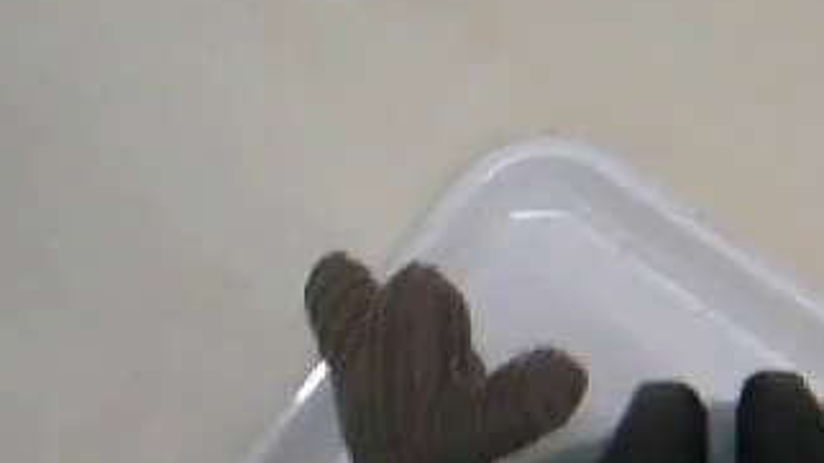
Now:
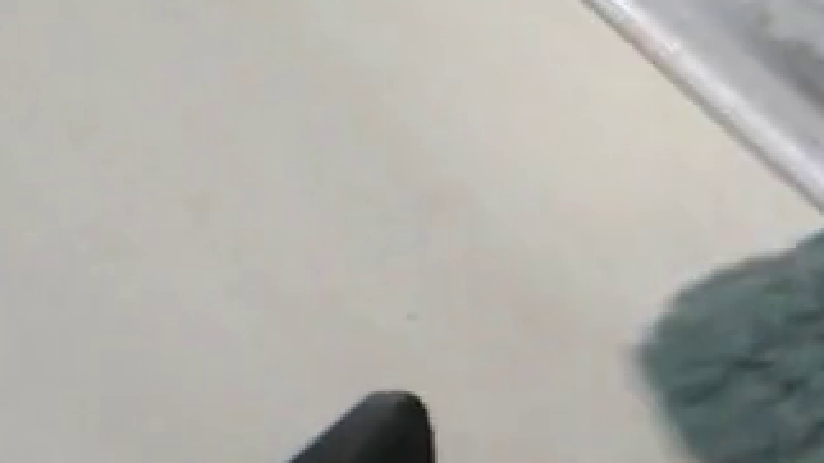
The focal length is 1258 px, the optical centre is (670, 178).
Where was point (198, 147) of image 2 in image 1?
out of view
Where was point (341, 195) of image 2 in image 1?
out of view
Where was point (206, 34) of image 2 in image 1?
out of view
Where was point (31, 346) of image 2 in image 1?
out of view
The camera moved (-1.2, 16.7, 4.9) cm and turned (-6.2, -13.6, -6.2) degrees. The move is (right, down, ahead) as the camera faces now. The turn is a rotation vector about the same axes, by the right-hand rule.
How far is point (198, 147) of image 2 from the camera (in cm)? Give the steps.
In image 1: out of view, so can't triangulate
Depth by eye: about 29.0 cm
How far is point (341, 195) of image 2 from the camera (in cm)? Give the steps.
In image 1: out of view, so can't triangulate
Depth by eye: about 28.2 cm
